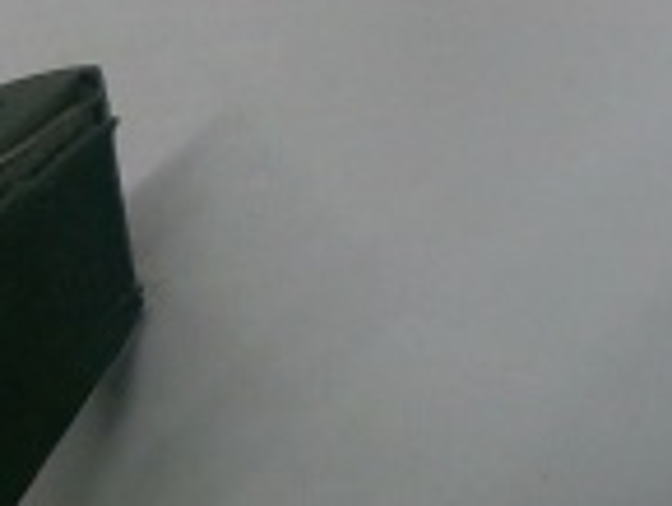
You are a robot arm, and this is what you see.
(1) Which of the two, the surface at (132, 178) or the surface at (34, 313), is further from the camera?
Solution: the surface at (132, 178)
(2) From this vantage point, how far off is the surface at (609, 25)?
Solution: roughly 105 millimetres
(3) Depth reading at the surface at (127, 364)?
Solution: roughly 102 millimetres
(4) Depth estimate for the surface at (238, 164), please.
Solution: roughly 106 millimetres
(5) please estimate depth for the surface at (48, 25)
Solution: roughly 115 millimetres
